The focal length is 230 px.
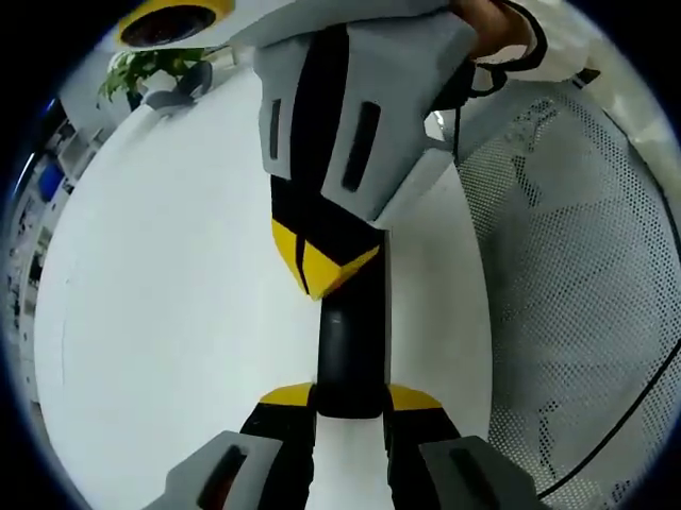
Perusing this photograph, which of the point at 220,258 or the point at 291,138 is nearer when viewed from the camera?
the point at 291,138

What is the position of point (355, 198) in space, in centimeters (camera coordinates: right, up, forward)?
(0.1, 2.3, 6.7)

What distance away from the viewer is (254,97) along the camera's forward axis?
25.3 centimetres

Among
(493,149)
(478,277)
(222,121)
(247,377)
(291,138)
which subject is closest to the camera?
(291,138)

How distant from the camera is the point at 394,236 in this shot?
0.530 feet

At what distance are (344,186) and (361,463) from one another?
0.15m

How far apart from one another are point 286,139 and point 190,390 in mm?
170

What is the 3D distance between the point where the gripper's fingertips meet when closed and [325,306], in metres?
0.03

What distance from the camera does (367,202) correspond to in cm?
6.5

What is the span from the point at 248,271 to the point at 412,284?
0.378ft

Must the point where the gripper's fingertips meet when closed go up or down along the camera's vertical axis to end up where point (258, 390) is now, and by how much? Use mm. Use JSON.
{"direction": "down", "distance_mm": 24}

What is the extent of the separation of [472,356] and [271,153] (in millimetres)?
167

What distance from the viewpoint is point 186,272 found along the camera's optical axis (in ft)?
0.48

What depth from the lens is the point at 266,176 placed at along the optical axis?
0.596 feet

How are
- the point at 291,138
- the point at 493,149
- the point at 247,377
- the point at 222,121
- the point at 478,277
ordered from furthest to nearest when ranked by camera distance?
the point at 222,121 → the point at 493,149 → the point at 478,277 → the point at 247,377 → the point at 291,138

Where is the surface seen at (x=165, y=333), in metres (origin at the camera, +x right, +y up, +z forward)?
(-0.149, -0.047, 0.129)

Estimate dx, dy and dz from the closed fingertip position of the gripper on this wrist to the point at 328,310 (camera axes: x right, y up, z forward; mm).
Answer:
(-11, 30, 1)

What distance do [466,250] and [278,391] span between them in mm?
159

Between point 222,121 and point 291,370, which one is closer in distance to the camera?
point 291,370

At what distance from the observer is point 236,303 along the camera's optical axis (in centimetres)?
14.1

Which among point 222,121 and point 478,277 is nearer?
point 478,277

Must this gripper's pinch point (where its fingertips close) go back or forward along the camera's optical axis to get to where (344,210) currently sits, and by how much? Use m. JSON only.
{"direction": "back", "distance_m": 0.046}

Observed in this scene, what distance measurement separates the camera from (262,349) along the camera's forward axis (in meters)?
0.13

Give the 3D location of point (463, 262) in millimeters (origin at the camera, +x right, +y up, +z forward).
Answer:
(84, 8, 156)

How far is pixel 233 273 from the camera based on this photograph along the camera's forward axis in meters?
0.15

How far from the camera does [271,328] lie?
13.6 centimetres

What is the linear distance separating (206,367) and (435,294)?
16.8cm
